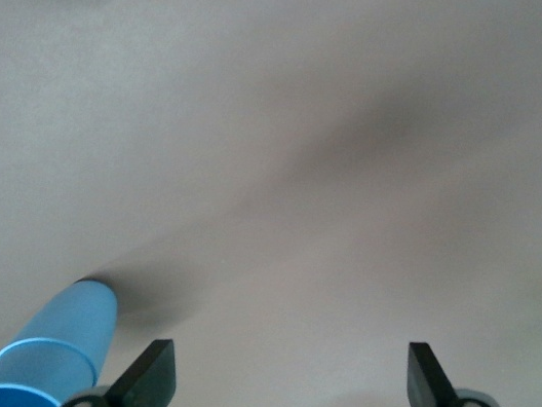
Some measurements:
### Point to a blue cup. Write 'not visible' for anything that's not in the picture.
(x=53, y=347)

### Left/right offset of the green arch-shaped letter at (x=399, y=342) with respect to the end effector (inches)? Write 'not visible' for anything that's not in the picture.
not visible

